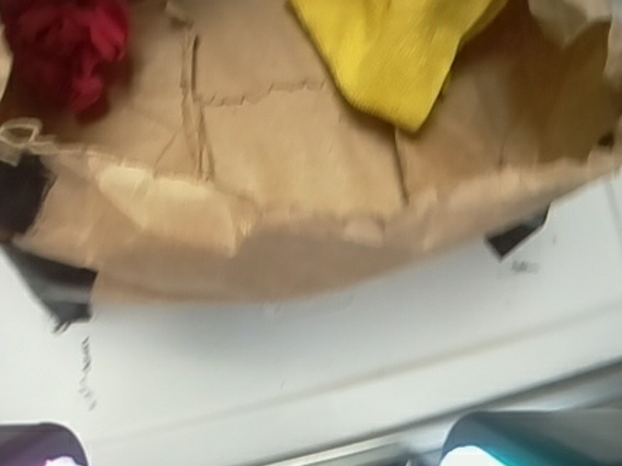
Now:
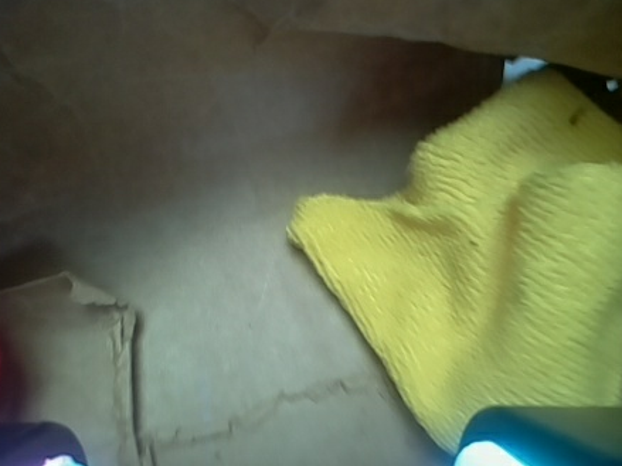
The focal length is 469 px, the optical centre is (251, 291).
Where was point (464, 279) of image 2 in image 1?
[371, 10]
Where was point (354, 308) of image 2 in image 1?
[317, 34]
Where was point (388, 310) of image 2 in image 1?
[334, 34]
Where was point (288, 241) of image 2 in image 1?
[284, 2]
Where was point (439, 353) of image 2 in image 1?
[357, 53]
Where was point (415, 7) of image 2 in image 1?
out of view
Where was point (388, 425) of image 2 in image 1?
[330, 106]
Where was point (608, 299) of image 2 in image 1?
[431, 7]
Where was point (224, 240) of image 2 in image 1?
out of view
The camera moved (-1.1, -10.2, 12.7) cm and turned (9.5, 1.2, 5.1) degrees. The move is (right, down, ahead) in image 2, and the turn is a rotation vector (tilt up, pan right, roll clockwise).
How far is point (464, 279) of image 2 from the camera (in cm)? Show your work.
Match in image 1: (371, 10)
Lens distortion: too large to triangulate
Depth ≈ 12.0 cm
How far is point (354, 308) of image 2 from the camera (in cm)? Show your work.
Match in image 1: (317, 34)
Lens distortion: too large to triangulate
Depth ≈ 13.7 cm
